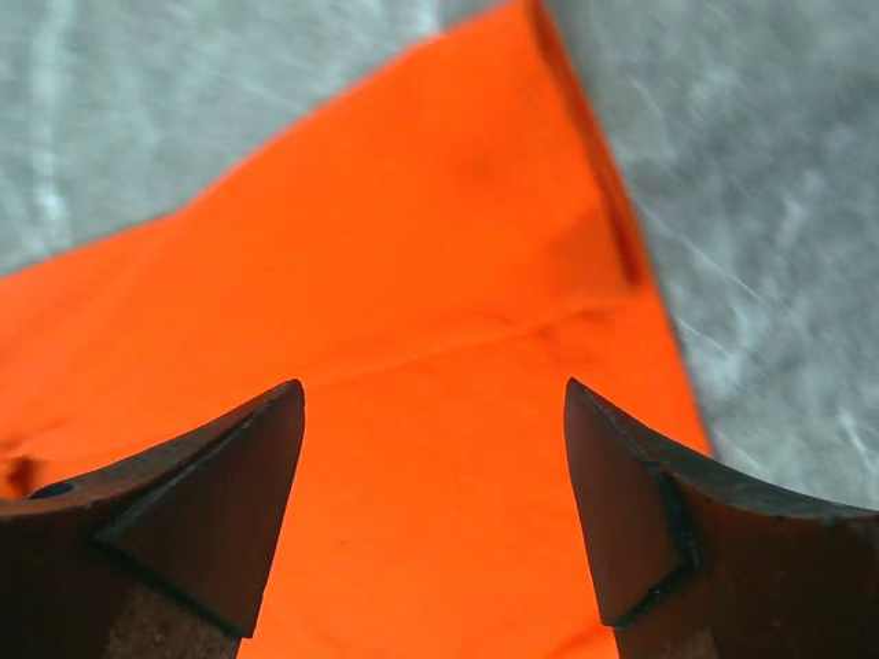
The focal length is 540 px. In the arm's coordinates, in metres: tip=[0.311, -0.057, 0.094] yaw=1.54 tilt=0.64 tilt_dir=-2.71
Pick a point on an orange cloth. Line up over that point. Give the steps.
Orange cloth: at (429, 254)
Going straight down, the gripper lands at: (502, 314)
Offset right in the picture ≈ -0.032 m
Offset up in the picture ≈ 0.023 m
Picture right, in the arm's axes = (cos(yaw), sin(yaw)) = (cos(1.54), sin(1.54)) = (0.031, 1.000)
Picture up, in the arm's axes = (-sin(yaw), cos(yaw)) = (-1.000, 0.031)
Move = offset right * picture right + offset up * picture up = -0.032 * (0.031, 1.000) + 0.023 * (-1.000, 0.031) = (-0.024, -0.031) m
Goal = tip + move = (0.311, -0.057) + (-0.024, -0.031) = (0.287, -0.088) m
Distance to move = sqrt((-0.024)^2 + (-0.031)^2) = 0.039 m
Lined up before moving (within 0.02 m)? 0.039 >= 0.02, so no
